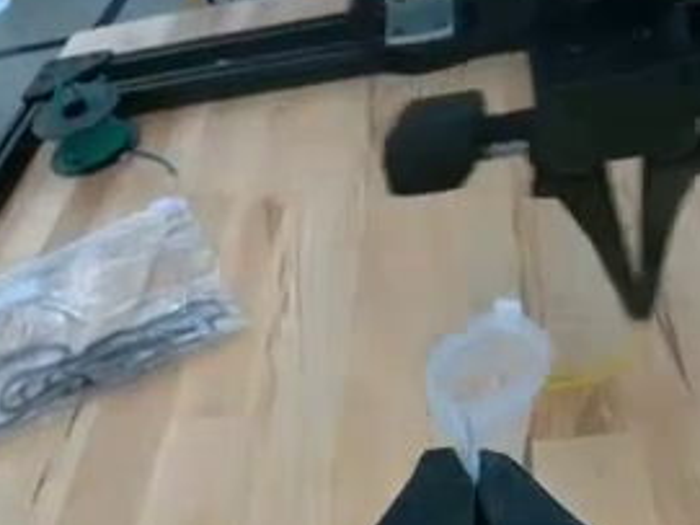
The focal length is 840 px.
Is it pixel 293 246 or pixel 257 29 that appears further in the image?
pixel 257 29

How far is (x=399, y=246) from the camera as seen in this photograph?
47.7 centimetres

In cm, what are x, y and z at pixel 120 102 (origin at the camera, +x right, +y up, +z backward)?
(-17.7, 12.2, -67.1)

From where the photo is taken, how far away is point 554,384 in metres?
0.375

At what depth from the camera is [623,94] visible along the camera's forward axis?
0.277 meters

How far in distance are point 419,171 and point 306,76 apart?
1.110 feet

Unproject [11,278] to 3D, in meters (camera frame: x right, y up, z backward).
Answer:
(-0.213, -0.011, -0.540)

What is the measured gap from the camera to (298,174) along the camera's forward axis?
560 mm

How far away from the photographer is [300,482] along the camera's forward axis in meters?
0.365

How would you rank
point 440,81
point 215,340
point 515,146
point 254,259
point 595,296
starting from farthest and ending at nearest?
point 440,81
point 254,259
point 215,340
point 595,296
point 515,146

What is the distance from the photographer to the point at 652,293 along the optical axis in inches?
13.72

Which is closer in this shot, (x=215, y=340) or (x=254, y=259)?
(x=215, y=340)

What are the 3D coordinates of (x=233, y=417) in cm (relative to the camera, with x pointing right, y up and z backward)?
(-5.6, -7.6, -40.6)

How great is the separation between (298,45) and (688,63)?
0.450 m

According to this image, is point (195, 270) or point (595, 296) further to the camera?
point (195, 270)

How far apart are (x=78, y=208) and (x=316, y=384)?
10.50 inches

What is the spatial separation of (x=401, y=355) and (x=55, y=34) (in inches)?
117.51

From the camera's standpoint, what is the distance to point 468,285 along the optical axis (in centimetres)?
43.9

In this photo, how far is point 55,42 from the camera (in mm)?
3012

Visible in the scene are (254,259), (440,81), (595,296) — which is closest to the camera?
(595,296)

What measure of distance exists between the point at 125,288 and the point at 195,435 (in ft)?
0.439

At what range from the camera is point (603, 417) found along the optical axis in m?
0.355

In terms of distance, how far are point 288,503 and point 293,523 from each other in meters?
0.012
